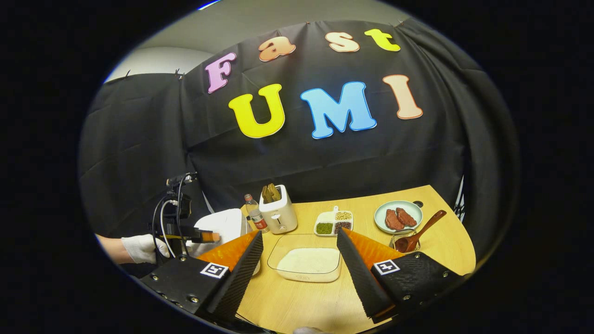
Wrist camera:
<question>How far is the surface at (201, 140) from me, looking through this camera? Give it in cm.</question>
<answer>86 cm</answer>
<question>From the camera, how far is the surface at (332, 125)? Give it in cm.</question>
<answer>73 cm</answer>
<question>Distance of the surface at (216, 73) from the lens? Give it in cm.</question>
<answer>70 cm</answer>
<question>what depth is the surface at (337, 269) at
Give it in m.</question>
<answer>0.29 m</answer>
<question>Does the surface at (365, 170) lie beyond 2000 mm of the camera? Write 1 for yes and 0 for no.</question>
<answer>0</answer>
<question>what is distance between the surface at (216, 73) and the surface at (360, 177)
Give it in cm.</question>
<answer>121 cm</answer>
